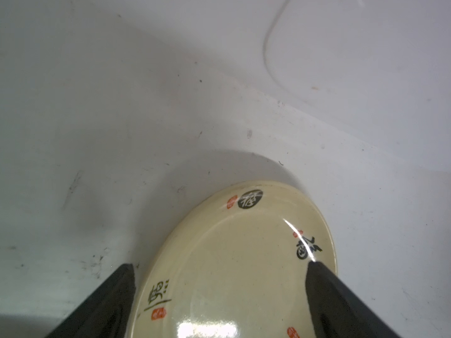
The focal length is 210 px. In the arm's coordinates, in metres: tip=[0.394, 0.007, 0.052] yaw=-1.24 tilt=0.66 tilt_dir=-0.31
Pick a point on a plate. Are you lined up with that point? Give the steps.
Plate: pixel (234, 278)
Where the gripper would land if lowered straight down: (196, 243)
Error right in the image ~ 0.026 m
Error up in the image ~ -0.025 m
Image right, in the arm's axes = (cos(yaw), sin(yaw)) = (cos(-1.24), sin(-1.24)) = (0.325, -0.946)
Image up, in the arm's axes = (-sin(yaw), cos(yaw)) = (0.946, 0.325)
Move = error right * image right + error up * image up = 0.026 * (0.325, -0.946) + (-0.025) * (0.946, 0.325) = (-0.015, -0.033) m
Target = tip + move = (0.394, 0.007) + (-0.015, -0.033) = (0.379, -0.026) m
Distance to move = sqrt((-0.015)**2 + (-0.033)**2) = 0.036 m
Lined up (within 0.02 m)? 0.036 >= 0.02, so no
